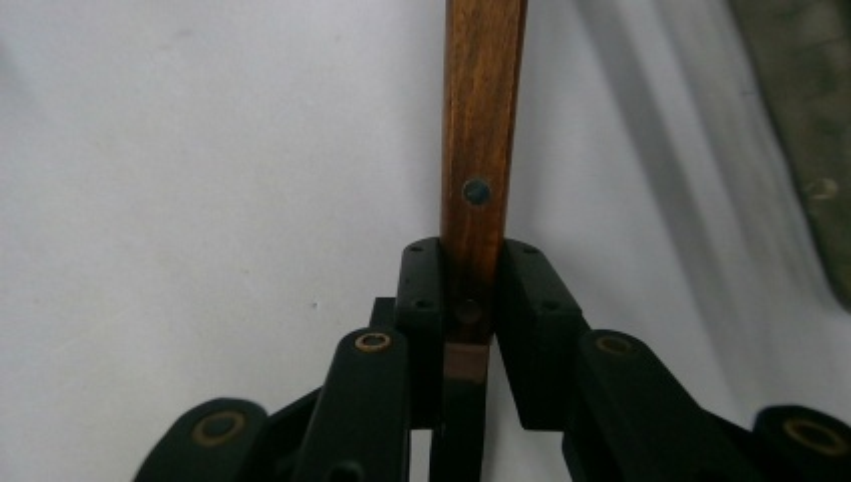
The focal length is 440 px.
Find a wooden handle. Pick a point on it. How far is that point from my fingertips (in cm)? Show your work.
Where the fingertips would meet: pixel (459, 266), depth: about 11.2 cm
Wooden handle: pixel (486, 23), depth: about 7.5 cm
Ahead = object depth - fingertip depth = 7.5 - 11.2 = -3.7 cm
Right of the fingertips: about 0.2 cm
Down from the fingertips: about -4.4 cm
Distance = sqrt(ahead^2 + right^2 + down^2) = sqrt((-3.7)^2 + 0.2^2 + (-4.4)^2) = 5.8 cm
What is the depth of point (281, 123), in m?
0.117
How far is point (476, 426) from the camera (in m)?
0.091
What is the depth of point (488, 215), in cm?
8.5
